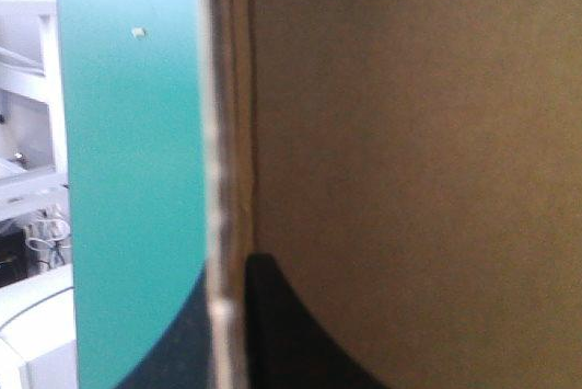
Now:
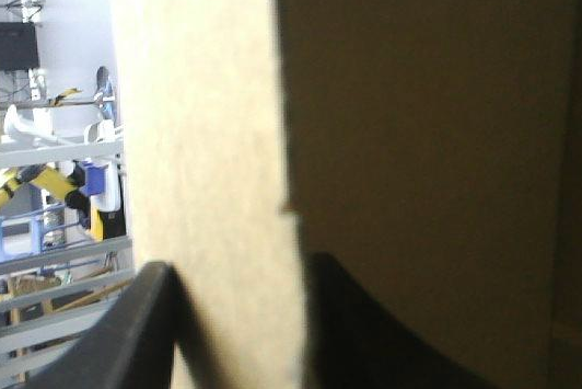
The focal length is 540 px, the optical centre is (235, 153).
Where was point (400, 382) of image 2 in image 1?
on the gripper
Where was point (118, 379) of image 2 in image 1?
on the gripper
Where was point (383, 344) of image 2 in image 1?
on the gripper
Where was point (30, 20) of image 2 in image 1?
out of view
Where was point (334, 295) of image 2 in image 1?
on the gripper
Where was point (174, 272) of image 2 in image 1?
on the gripper
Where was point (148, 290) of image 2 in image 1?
on the gripper
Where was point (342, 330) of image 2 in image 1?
on the gripper
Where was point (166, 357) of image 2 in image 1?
on the gripper
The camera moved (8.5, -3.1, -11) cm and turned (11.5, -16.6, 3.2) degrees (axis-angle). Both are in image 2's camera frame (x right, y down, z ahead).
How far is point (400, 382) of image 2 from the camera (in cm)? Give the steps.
Same point in image 1: it moves with the camera, so can't triangulate
Estimated depth: about 7.0 cm
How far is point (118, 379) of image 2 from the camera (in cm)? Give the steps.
Same point in image 1: it moves with the camera, so can't triangulate
Estimated depth: about 7.3 cm
